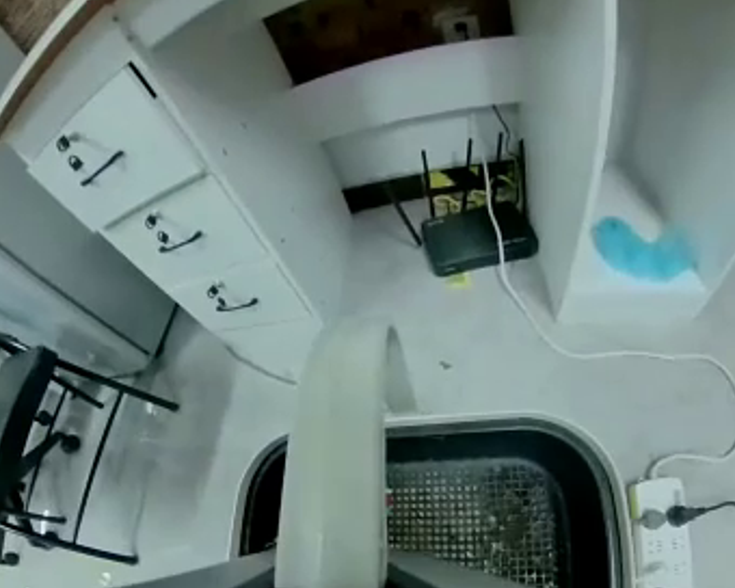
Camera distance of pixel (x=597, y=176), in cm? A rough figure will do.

approximately 41 centimetres

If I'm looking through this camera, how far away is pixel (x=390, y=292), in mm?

approximately 820 millimetres

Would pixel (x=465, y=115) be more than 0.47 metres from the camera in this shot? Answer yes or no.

yes

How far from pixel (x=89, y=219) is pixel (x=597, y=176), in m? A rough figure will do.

approximately 0.82 metres

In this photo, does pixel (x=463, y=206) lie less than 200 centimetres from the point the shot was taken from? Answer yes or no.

yes

